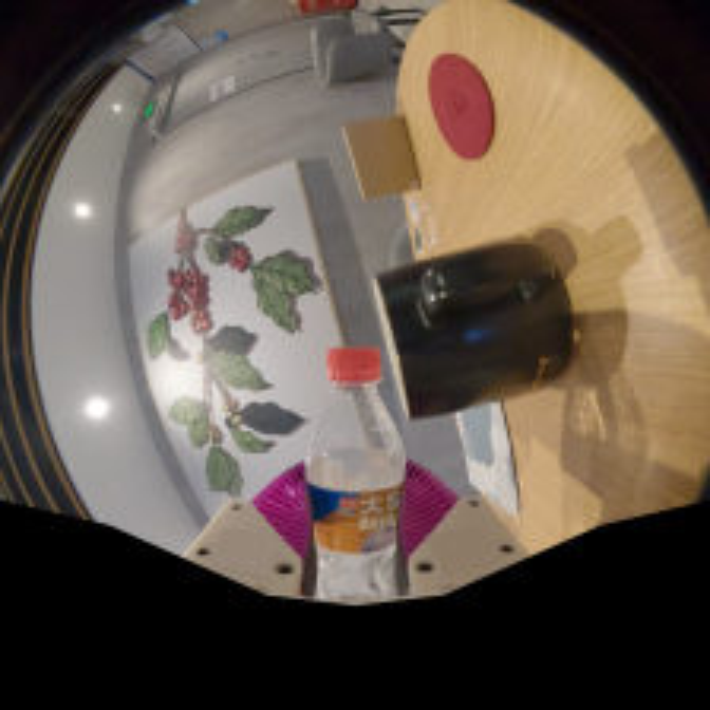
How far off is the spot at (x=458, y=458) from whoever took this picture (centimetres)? Roughly 137.0 centimetres from the viewpoint.
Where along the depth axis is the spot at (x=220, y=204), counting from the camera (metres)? The spot at (x=220, y=204) sits about 1.189 metres away.
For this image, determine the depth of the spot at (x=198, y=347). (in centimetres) About 127.8 centimetres from the camera.
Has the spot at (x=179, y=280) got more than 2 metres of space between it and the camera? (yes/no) no
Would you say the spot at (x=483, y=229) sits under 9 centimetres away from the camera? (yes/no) no
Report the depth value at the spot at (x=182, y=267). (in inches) Roughly 48.7 inches.
